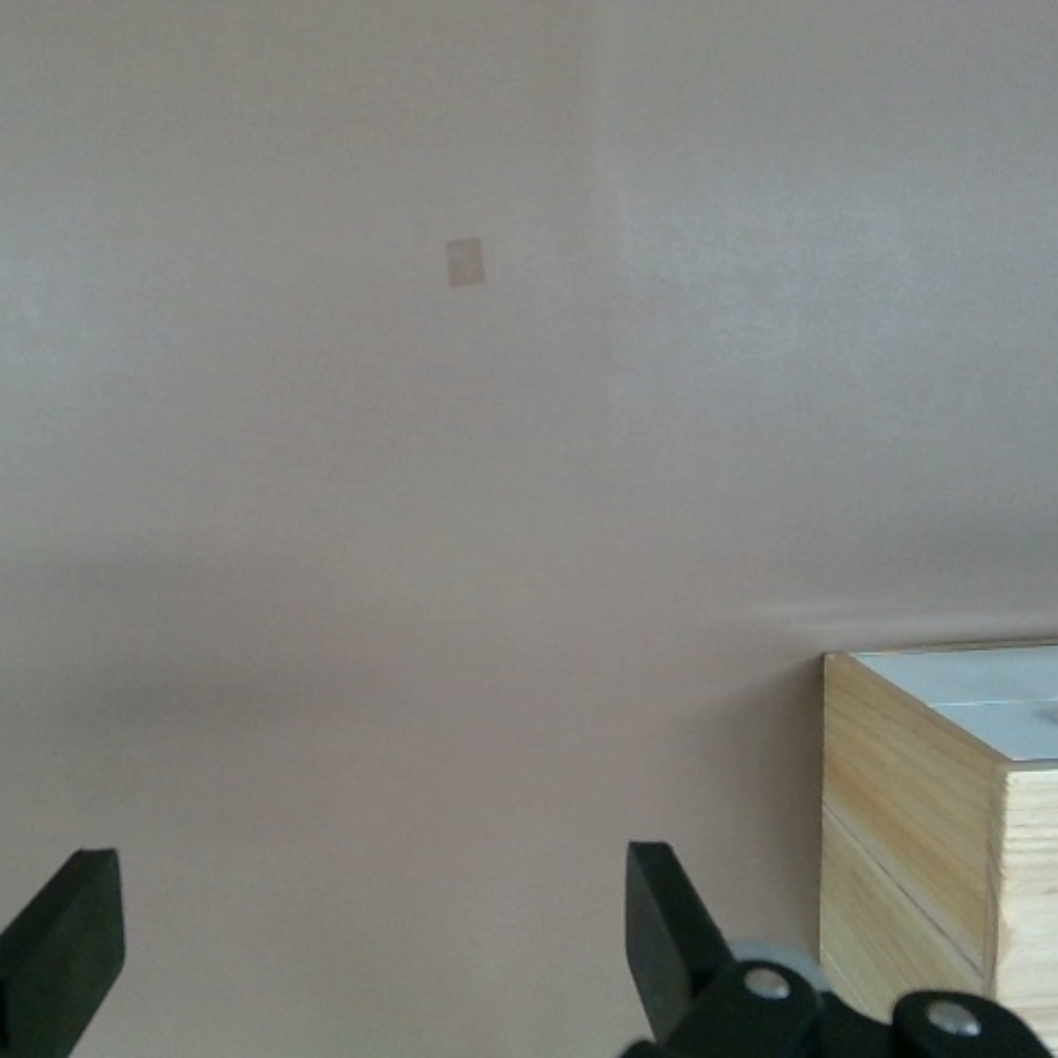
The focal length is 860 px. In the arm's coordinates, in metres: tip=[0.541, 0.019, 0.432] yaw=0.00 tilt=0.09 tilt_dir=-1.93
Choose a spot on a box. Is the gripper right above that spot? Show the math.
Box: at (977, 816)
Going straight down, the gripper lands at: (436, 521)
Gap right in the image ≈ 0.278 m
Gap up in the image ≈ -0.131 m
Image right, in the arm's axes = (cos(yaw), sin(yaw)) = (cos(0.00), sin(0.00)) = (1.000, 0.000)
Image up, in the arm's axes = (-sin(yaw), cos(yaw)) = (0.000, 1.000)
Move = gap right · image right + gap up · image up = 0.278 · (1.000, 0.000) + (-0.131) · (0.000, 1.000) = (0.278, -0.131) m
Target = tip + move = (0.541, 0.019) + (0.278, -0.131) = (0.819, -0.112) m
Distance to move = √(0.278² + (-0.131)²) = 0.307 m
Lined up (within 0.02 m)? 0.307 ≥ 0.02, so no
